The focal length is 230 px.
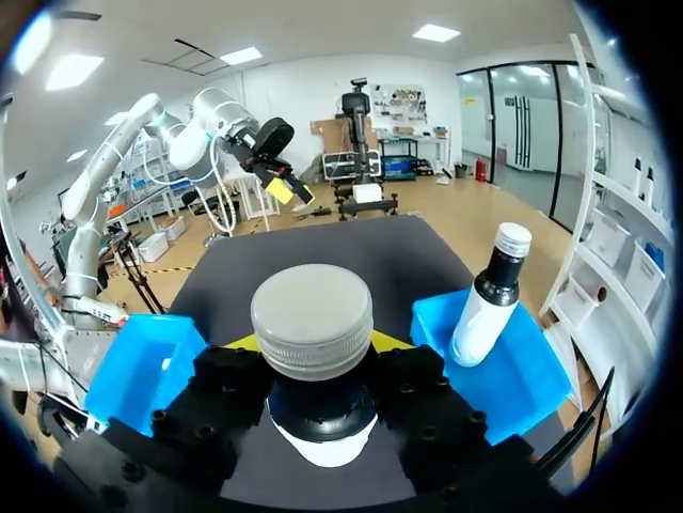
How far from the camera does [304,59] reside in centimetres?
298.7

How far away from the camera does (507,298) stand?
18.0cm

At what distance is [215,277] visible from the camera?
0.510 m

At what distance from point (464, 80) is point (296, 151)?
3.856 meters

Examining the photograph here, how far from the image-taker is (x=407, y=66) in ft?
10.108

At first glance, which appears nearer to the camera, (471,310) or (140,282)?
(471,310)

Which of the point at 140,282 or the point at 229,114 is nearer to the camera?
the point at 229,114

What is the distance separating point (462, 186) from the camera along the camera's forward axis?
3.197 m

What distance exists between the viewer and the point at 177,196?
12.178ft

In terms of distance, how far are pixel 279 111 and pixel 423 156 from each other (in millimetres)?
2924

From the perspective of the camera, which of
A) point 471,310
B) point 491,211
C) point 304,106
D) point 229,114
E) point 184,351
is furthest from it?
point 304,106

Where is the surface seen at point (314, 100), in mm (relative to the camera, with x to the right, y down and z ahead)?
(-259, -2698, 3449)

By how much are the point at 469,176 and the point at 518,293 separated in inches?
179.34

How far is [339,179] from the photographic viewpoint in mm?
3582

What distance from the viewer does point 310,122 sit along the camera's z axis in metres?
3.648

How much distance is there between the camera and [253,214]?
2.907m

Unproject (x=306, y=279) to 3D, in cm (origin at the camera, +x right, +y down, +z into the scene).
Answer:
(-0.8, 1.1, 8.5)

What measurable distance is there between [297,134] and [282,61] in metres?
1.531

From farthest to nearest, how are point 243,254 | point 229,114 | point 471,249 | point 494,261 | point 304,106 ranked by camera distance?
point 304,106 → point 471,249 → point 243,254 → point 229,114 → point 494,261

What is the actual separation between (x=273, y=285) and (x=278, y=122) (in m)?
0.366

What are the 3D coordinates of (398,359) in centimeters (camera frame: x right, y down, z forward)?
(2.7, 4.3, 7.8)

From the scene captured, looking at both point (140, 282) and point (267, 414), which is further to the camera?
point (140, 282)

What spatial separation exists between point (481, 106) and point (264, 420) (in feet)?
16.215
